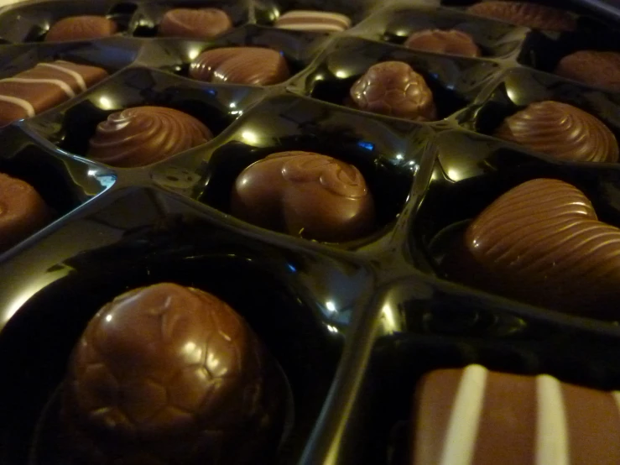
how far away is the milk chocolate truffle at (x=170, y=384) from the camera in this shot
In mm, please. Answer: ~121 millimetres
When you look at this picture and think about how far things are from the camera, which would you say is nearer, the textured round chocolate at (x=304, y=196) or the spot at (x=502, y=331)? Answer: The spot at (x=502, y=331)
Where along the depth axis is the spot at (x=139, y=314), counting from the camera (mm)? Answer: ~124 millimetres
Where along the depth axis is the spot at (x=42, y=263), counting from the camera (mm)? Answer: ~135 millimetres
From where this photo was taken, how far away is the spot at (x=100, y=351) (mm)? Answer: ~123 millimetres
